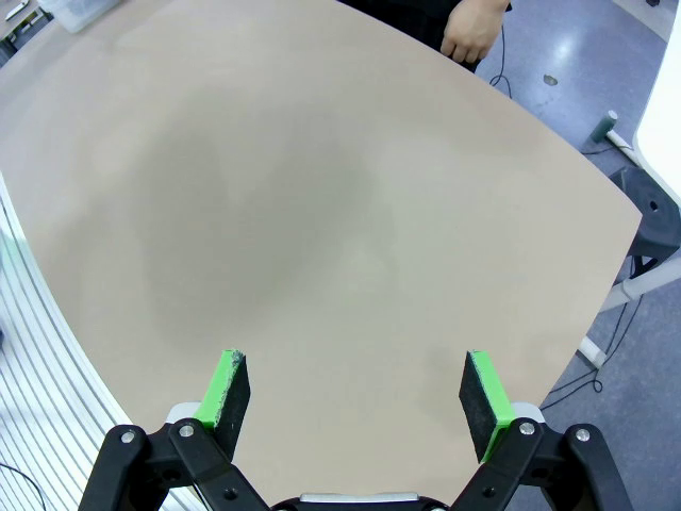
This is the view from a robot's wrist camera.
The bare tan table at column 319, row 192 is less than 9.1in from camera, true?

No

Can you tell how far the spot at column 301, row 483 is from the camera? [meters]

That's 0.323m.

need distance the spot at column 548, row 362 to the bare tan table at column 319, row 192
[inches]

They're about 12.0in apart.

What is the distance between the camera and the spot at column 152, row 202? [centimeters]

Estimated at 42.0cm.

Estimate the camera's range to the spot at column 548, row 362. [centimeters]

Close to 35.0cm.

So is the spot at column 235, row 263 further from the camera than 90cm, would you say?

No

